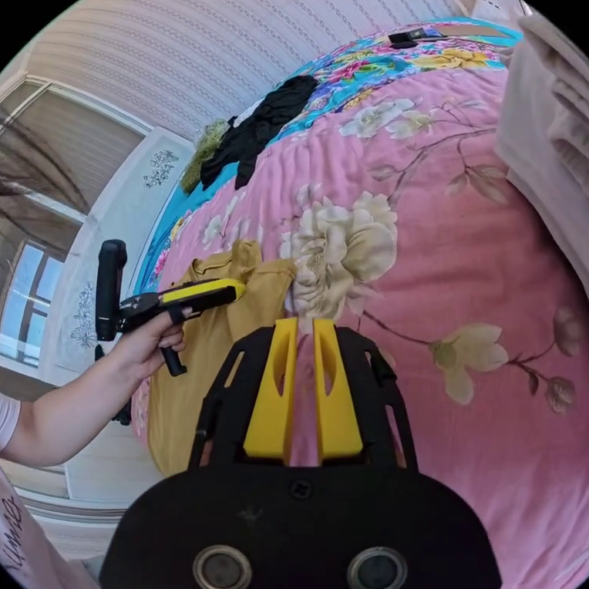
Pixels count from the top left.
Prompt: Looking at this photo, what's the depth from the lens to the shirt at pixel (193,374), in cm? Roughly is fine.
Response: ~30 centimetres

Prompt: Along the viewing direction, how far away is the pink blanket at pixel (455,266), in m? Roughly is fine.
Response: ~0.13 metres

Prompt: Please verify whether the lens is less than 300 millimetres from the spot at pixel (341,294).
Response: yes

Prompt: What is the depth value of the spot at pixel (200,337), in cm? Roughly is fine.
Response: ~33 centimetres

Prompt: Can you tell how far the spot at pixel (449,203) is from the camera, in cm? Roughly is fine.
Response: ~15 centimetres

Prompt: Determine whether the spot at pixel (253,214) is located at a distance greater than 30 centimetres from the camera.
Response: yes

